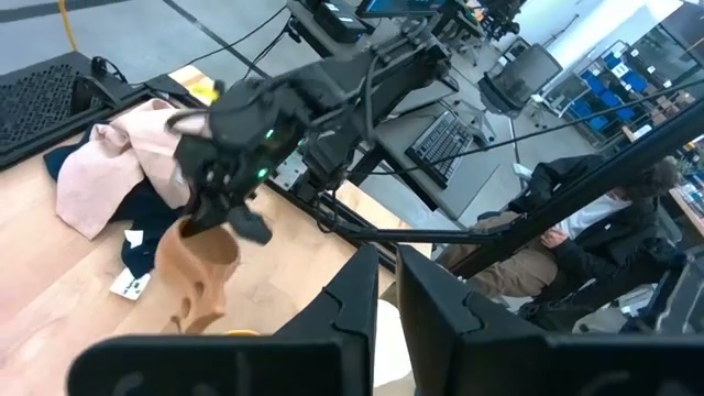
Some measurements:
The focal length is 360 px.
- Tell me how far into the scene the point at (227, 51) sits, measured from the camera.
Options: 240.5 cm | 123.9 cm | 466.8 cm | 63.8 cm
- 240.5 cm
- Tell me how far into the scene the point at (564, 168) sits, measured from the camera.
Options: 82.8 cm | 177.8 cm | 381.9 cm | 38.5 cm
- 177.8 cm
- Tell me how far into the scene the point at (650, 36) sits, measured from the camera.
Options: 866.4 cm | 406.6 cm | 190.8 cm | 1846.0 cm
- 406.6 cm
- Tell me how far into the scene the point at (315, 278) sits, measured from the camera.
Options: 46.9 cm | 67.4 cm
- 67.4 cm
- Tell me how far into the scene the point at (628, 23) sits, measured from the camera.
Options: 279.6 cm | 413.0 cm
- 413.0 cm
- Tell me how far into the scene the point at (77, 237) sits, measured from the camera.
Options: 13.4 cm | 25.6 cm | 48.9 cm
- 48.9 cm
